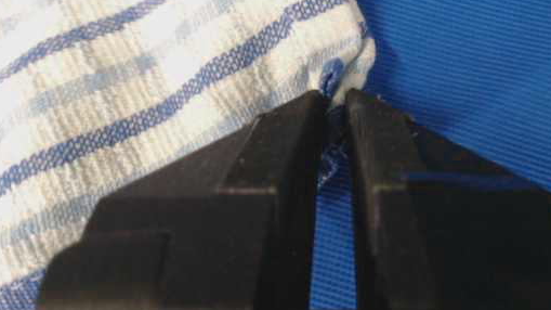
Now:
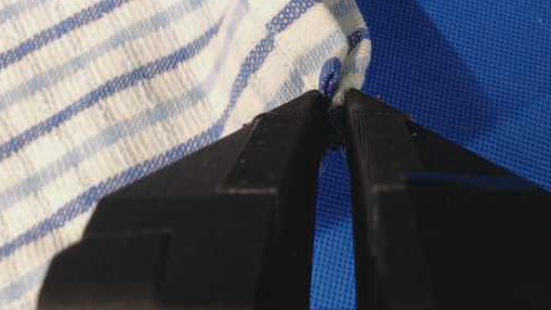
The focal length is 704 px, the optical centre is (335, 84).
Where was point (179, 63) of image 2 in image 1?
[126, 24]
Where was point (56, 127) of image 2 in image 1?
out of view
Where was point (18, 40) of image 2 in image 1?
out of view
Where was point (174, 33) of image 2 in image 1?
out of view
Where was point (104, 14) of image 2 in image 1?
out of view
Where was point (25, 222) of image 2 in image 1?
out of view
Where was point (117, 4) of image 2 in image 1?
out of view
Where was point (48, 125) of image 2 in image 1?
out of view
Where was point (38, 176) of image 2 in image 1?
out of view
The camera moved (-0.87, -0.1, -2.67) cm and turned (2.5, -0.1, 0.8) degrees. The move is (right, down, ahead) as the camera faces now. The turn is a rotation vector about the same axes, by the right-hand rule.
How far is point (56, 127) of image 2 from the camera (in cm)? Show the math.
Match in image 1: out of view, so can't triangulate
Depth by eye ≈ 20.6 cm
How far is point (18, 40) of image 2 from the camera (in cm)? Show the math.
Match in image 1: out of view, so can't triangulate
Depth by eye ≈ 21.6 cm
